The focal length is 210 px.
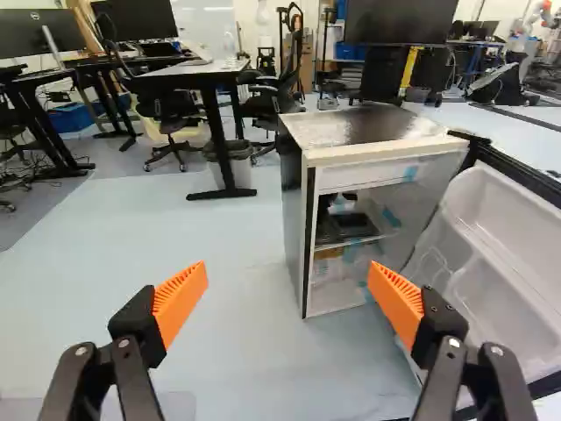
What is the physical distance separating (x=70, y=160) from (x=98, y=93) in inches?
47.21

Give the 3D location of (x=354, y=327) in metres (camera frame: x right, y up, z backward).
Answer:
(0.294, -0.486, -0.940)

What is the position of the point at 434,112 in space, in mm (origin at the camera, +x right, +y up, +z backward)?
(2551, 1882, -3638)

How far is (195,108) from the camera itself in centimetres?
194.2

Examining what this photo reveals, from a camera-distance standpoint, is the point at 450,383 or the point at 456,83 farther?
the point at 456,83

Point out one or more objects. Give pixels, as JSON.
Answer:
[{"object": "shelf", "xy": [372, 239]}]

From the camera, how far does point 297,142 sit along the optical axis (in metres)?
0.546

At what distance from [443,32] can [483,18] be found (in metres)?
2.549

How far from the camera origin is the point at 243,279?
114.1cm

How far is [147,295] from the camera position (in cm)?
12.9

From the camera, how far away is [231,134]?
2995 mm

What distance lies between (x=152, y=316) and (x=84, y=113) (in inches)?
202.96

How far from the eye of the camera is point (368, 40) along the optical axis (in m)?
3.461

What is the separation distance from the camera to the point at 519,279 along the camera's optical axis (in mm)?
418

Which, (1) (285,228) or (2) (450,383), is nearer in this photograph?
(2) (450,383)

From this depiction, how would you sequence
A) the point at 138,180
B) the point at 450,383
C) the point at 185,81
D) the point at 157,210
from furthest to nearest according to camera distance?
the point at 138,180 > the point at 157,210 > the point at 185,81 > the point at 450,383

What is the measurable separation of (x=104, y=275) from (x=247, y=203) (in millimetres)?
980

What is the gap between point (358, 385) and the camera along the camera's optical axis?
2.563ft
